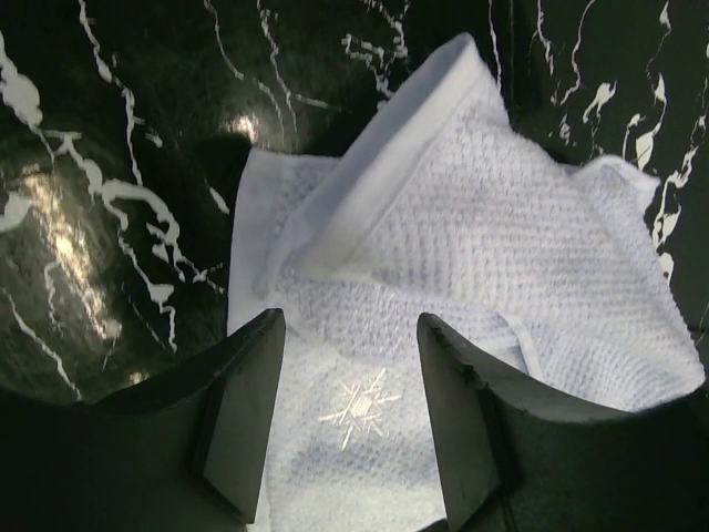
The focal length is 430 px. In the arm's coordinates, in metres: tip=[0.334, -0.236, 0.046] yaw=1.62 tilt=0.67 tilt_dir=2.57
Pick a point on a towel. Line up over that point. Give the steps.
Towel: pixel (447, 216)
Where the gripper would land: (326, 300)
Gap right in the image ≈ 0.035 m
Gap up in the image ≈ 0.035 m
Image right, in the arm's axes = (cos(yaw), sin(yaw)) = (cos(1.62), sin(1.62)) = (-0.049, 0.999)
Image up, in the arm's axes = (-sin(yaw), cos(yaw)) = (-0.999, -0.049)
Move = gap right × image right + gap up × image up = 0.035 × (-0.049, 0.999) + 0.035 × (-0.999, -0.049) = (-0.037, 0.033) m
Goal = tip + move = (0.334, -0.236) + (-0.037, 0.033) = (0.297, -0.203) m
Length of the move = √((-0.037)² + 0.033²) = 0.050 m
Lined up before moving (within 0.02 m)? 0.050 ≥ 0.02, so no
